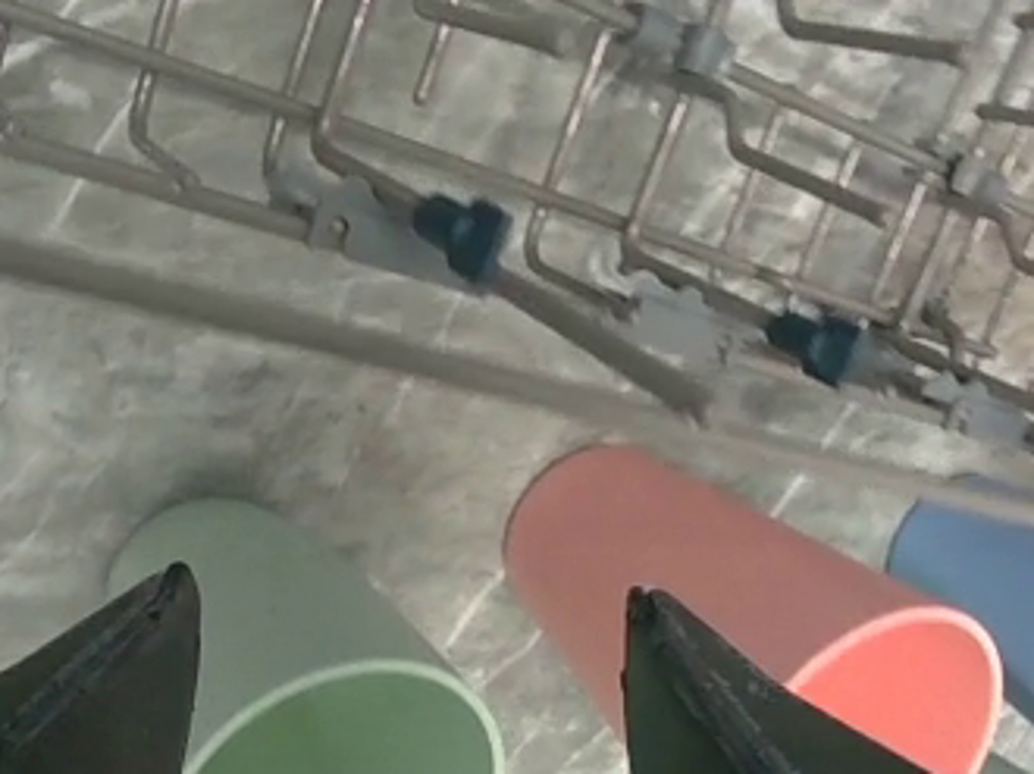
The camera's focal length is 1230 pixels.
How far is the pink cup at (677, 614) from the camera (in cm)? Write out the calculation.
True size ≈ 14.5 cm
Edge pixels: (508, 530), (979, 765)
Apparent size = √((979 − 508)² + (765 − 530)²) = 526 px
Distance from the camera = focal length × true size ÷ apparent size = 1230 × 14.5 ÷ 526 = 33.9 cm
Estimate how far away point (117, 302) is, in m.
0.296
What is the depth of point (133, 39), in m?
0.274
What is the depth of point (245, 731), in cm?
31.5
